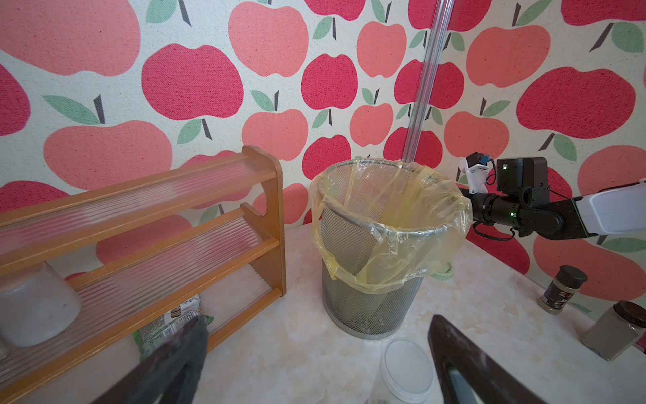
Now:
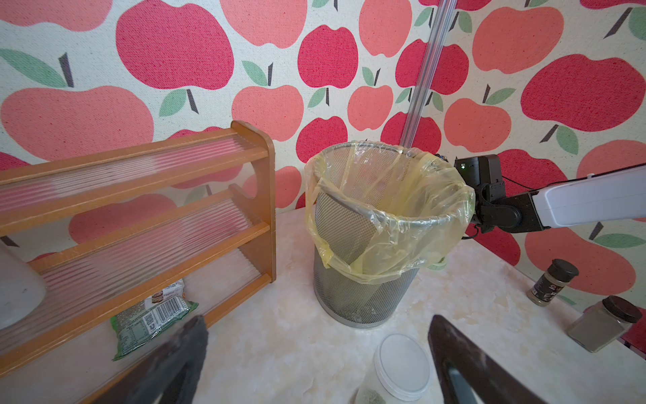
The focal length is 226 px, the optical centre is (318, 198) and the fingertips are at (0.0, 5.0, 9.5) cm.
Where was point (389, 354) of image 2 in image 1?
[393, 359]
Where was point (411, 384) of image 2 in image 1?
[415, 386]
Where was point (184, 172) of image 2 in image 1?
[200, 196]
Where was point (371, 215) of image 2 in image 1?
[372, 228]
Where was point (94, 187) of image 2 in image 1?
[121, 213]
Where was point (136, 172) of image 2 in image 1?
[157, 198]
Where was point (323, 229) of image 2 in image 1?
[329, 242]
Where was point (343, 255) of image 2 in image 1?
[349, 266]
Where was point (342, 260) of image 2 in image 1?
[348, 272]
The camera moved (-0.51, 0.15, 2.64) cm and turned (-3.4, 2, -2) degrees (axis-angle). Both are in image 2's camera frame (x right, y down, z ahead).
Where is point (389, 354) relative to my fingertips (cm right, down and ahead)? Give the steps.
Same point in image 1: (393, 359)
Lens distortion: small
Without the rotation = (393, 359) rotated by (3.4, -2, 2) degrees = (376, 340)
Shift in y = 340 − 354 = -14 px
Pixels from centre = 340 − 198 = 142 px
Depth = (focal length × move down − pixels from centre × move ahead) / shift = (226 × 0.15 − 142 × 2.64) / (-14) = (33.9 − 374.88) / (-14) = -340.98 / (-14) = 24.4 cm
Right of the camera ≈ 7.6 cm
Down from the camera ≈ 15.9 cm
Offset = (right, down, depth) − fingertips = (7.6, 15.9, 24.4) − (0.0, 5.0, 9.5) = (7.6, 10.9, 14.9) cm
If I closed now, would that point be between the fingertips? no
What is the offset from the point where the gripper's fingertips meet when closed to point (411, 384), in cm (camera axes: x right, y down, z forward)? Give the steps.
Same point in image 1: (415, 386)
Lens distortion: small
Without the rotation = (415, 386) rotated by (3.4, -2, 2) degrees = (396, 365)
Shift in y = 365 − 384 = -19 px
Pixels from centre = 365 − 198 = 167 px
Depth = (focal length × move down − pixels from centre × move ahead) / shift = (226 × 0.15 − 167 × 2.64) / (-19) = (33.9 − 440.88) / (-19) = -406.98 / (-19) = 21.4 cm
Right of the camera ≈ 8.8 cm
Down from the camera ≈ 16.6 cm
Offset = (right, down, depth) − fingertips = (8.8, 16.6, 21.4) − (0.0, 5.0, 9.5) = (8.8, 11.6, 11.9) cm
If I closed now, would that point be between the fingertips? no
